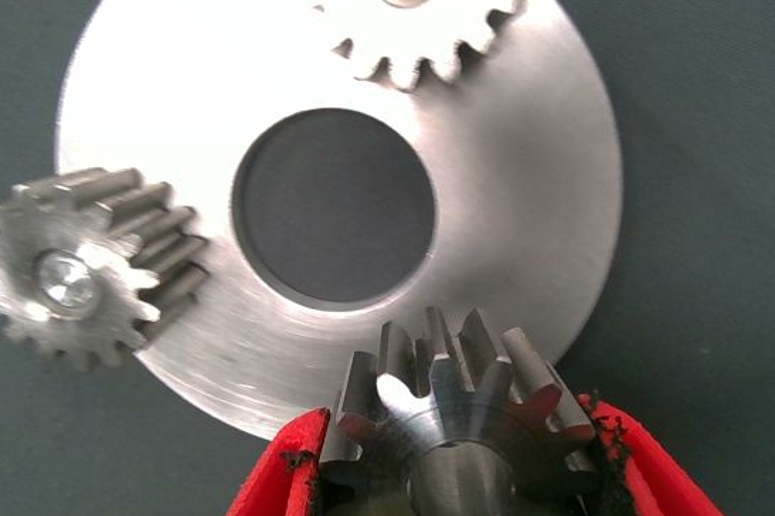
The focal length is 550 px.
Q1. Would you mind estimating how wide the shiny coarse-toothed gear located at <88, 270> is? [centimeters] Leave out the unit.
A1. 4.6

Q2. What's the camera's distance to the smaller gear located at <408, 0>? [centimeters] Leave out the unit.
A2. 9.7

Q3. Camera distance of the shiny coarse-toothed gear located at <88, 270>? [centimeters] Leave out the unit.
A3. 11.4

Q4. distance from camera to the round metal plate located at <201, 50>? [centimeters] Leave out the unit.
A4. 12.5

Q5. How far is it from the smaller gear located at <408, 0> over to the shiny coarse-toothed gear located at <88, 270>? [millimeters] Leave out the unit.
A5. 85

